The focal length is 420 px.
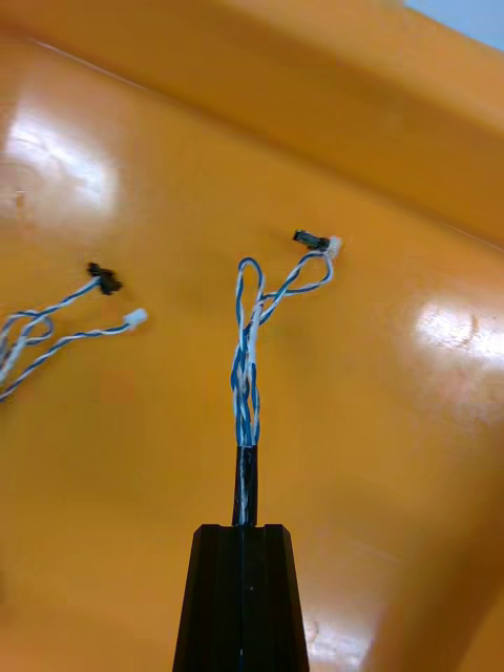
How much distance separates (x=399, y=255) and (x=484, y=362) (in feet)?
0.19

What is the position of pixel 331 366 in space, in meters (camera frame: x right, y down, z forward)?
(0.036, 0.013, 0.170)

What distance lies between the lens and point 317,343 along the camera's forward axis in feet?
0.56

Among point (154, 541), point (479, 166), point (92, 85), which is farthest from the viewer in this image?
point (154, 541)

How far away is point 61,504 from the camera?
18.0cm

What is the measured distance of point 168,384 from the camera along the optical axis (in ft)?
0.57

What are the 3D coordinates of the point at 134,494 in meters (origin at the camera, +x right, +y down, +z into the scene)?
(-0.047, 0.069, 0.179)

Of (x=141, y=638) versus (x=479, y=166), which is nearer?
(x=479, y=166)

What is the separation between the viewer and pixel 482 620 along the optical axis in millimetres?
183

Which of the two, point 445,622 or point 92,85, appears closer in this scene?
point 92,85

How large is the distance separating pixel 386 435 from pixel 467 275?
0.07m

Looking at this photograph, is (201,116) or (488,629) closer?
(201,116)

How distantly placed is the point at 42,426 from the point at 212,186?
0.404ft

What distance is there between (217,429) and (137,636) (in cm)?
10.7

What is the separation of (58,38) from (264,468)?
18.7 cm

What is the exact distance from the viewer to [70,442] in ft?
0.58

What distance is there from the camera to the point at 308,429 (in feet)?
0.57

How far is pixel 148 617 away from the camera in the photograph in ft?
0.61

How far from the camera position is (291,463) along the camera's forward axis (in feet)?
0.58

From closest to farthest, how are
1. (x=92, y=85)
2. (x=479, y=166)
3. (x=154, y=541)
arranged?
(x=479, y=166) < (x=92, y=85) < (x=154, y=541)

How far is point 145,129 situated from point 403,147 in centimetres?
9.7

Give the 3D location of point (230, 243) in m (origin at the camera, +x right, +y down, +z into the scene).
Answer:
(-0.005, -0.037, 0.165)

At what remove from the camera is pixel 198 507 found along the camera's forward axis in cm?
17.9
